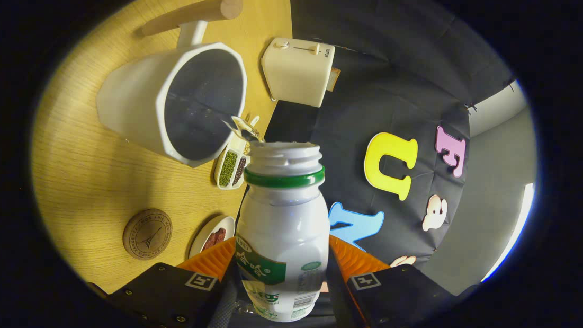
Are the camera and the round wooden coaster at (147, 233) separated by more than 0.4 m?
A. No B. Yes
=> A
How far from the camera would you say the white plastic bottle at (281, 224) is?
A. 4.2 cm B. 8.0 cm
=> B
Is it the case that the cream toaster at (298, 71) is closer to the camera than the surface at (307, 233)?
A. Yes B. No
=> B
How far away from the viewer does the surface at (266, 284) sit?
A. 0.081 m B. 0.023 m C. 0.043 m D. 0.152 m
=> A
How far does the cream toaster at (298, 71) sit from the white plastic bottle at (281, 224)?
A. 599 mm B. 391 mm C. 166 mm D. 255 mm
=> B
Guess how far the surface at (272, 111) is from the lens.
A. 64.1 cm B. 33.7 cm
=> A
